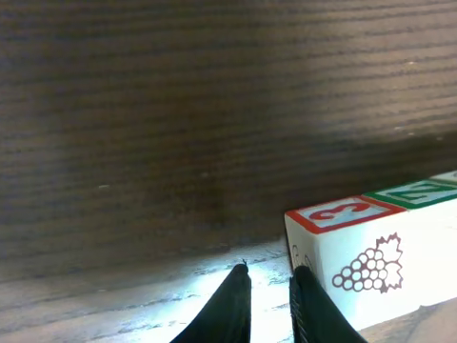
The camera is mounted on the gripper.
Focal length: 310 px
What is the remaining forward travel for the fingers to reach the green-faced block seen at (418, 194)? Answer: 1.8 centimeters.
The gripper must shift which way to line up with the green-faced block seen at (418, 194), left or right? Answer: Right.
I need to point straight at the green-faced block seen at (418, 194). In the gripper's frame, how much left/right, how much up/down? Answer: Right by 5.0 centimeters; up by 2.0 centimeters.
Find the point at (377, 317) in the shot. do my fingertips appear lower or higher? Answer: Higher.
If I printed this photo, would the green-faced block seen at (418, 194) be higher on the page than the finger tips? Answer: Yes.
